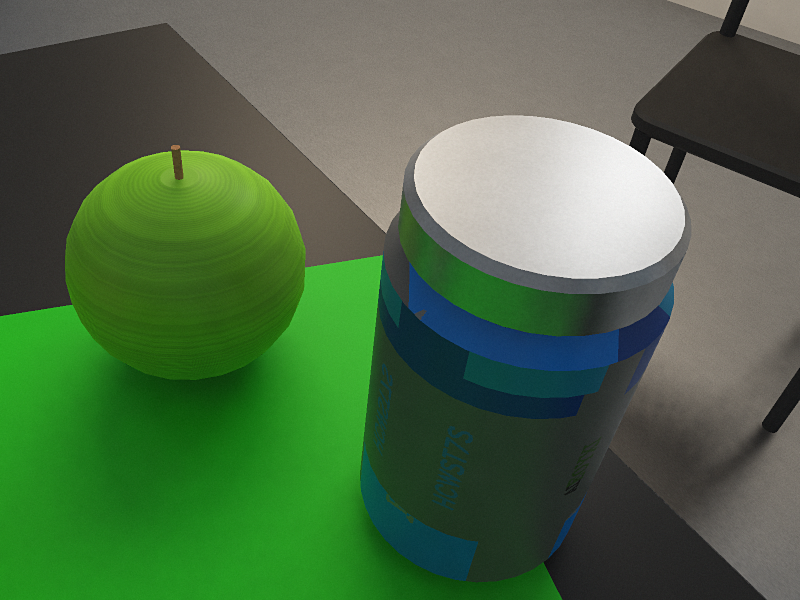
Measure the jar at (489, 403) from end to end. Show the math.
Real size ≈ 12.1 cm
Edge pixels: (438, 574), (573, 123)
Size in the image = √((573 - 438)² + (574 - 123)²) = 471 px
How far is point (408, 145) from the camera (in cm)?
188.4
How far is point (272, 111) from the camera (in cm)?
193.7
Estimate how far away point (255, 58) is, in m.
2.125
